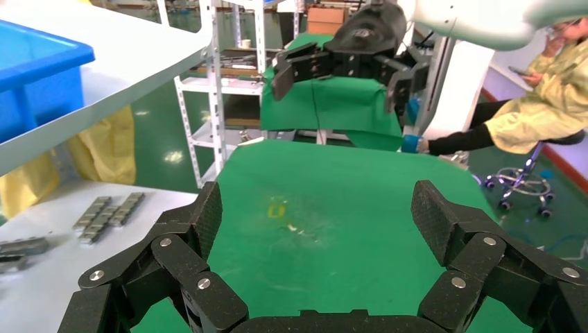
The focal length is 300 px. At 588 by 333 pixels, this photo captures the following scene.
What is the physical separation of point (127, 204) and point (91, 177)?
8.47 inches

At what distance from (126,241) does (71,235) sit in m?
0.133

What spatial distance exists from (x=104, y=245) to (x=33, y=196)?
28.9 cm

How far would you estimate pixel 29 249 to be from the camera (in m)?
0.630

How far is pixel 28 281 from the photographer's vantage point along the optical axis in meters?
0.588

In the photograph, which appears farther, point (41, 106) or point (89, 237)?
point (89, 237)

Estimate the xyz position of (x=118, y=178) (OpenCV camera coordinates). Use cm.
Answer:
(-51.5, 2.5, 87.8)

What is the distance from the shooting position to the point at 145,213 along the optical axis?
760mm

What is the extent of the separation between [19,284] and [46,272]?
0.043 metres

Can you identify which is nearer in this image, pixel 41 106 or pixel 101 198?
pixel 41 106

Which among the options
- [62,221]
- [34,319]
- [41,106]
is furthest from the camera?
[62,221]

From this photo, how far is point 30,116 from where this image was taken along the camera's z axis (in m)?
0.265

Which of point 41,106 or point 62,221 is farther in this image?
point 62,221

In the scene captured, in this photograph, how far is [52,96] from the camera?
0.288 m

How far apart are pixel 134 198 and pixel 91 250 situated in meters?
0.164

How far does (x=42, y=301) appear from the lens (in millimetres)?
556

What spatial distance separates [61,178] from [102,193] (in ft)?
0.490

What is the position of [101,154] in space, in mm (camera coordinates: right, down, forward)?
(-541, -44, 838)

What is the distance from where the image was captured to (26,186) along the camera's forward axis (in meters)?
0.758

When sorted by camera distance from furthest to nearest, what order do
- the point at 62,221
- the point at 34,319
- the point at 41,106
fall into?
1. the point at 62,221
2. the point at 34,319
3. the point at 41,106

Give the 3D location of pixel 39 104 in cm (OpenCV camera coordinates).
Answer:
(-23.8, -6.1, 27.8)

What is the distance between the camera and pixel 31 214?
743 millimetres

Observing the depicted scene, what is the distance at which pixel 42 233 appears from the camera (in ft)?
2.271
